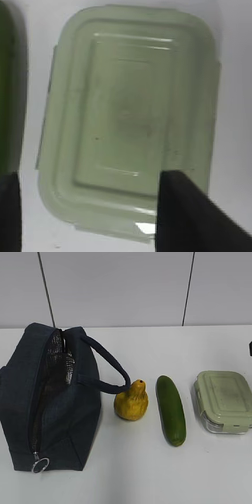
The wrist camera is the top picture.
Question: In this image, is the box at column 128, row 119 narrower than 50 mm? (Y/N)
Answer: N

